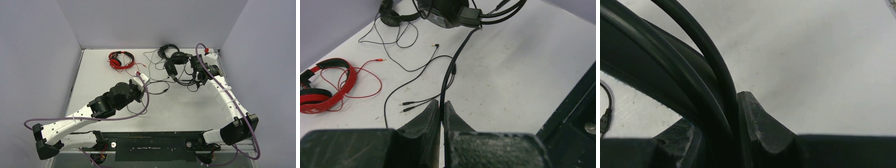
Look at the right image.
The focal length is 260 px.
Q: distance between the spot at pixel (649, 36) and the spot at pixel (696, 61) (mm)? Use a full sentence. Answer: From the spot at pixel (649, 36) to the spot at pixel (696, 61) it is 29 mm.
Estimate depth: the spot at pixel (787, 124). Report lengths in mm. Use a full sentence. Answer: The camera is separated from the spot at pixel (787, 124) by 381 mm.
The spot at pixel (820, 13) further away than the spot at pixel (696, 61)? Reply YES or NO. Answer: YES.
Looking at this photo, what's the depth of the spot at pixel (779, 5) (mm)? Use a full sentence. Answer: The spot at pixel (779, 5) lies at roughly 364 mm from the camera.
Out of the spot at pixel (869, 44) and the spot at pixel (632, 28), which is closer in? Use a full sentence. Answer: The nearer to the camera, of the spot at pixel (869, 44) and the spot at pixel (632, 28), is the spot at pixel (632, 28).
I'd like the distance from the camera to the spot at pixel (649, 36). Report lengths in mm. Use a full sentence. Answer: The spot at pixel (649, 36) has a depth from the camera of 77 mm.
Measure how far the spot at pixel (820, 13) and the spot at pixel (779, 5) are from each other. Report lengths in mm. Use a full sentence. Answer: A string stretched from the spot at pixel (820, 13) to the spot at pixel (779, 5) would measure 62 mm.
